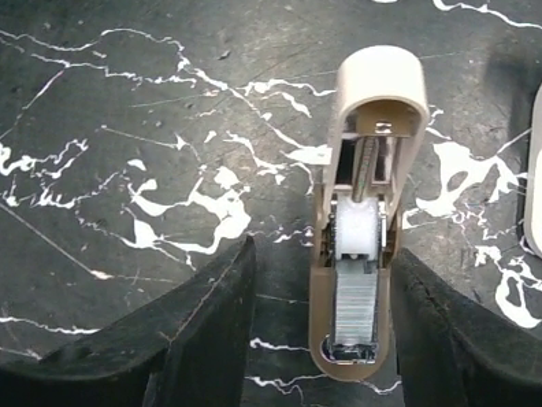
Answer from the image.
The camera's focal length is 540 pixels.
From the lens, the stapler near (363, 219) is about 0.17 meters away.
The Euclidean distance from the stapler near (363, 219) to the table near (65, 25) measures 0.12 meters.
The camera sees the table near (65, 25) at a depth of 0.19 meters.
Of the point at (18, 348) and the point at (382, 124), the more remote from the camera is the point at (18, 348).
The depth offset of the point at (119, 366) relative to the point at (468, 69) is -0.12 meters.
